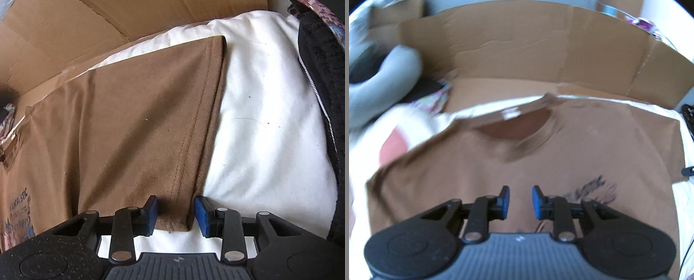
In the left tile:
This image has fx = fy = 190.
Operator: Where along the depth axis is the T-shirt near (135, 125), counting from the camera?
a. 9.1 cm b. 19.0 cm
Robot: b. 19.0 cm
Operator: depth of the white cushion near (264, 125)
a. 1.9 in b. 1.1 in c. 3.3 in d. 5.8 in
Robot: d. 5.8 in
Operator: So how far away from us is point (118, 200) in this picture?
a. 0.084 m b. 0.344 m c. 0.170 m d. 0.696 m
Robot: c. 0.170 m
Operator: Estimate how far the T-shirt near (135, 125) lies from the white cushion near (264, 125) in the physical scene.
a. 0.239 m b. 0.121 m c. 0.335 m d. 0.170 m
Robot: b. 0.121 m
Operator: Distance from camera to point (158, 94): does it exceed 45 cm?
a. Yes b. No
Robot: b. No
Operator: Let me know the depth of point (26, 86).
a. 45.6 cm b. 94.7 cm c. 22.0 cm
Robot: a. 45.6 cm
